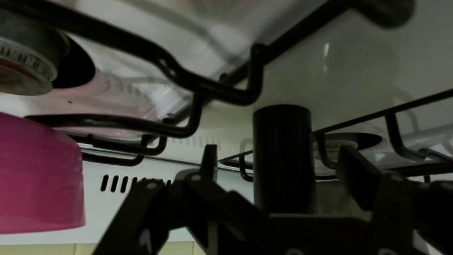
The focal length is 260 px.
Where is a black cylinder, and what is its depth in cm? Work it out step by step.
Location: (284, 165)
Edges: (253, 160), (312, 158)
Apparent span = sqrt((312 - 253)^2 + (160 - 158)^2) = 59 px
Physical span: about 3.7 cm
Depth = focal length * physical span / apparent span = 260 * 3.7 / 59 = 16.3 cm
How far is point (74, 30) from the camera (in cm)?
7.5
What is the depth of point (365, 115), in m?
0.178
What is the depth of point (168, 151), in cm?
29.9
